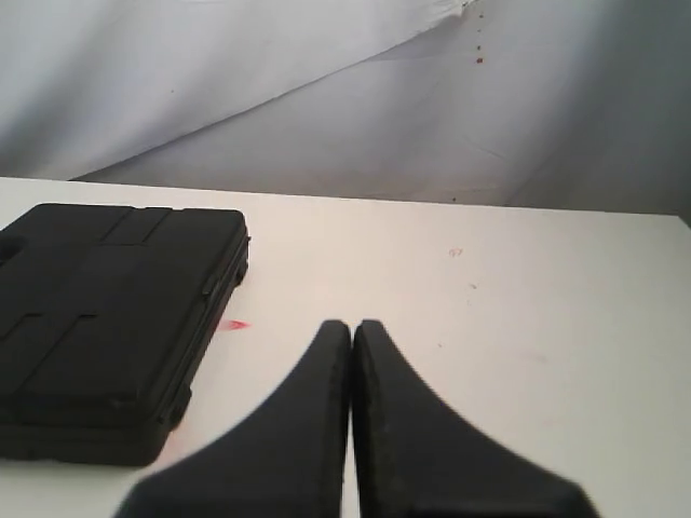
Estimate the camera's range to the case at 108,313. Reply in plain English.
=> About 0.369 m.
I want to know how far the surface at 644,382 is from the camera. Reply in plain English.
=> Depth: 0.397 m.
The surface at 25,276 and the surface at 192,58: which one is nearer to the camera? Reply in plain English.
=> The surface at 25,276, I think.
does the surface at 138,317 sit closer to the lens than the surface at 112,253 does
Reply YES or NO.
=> YES
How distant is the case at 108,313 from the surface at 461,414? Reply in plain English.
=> Close to 0.253 m.
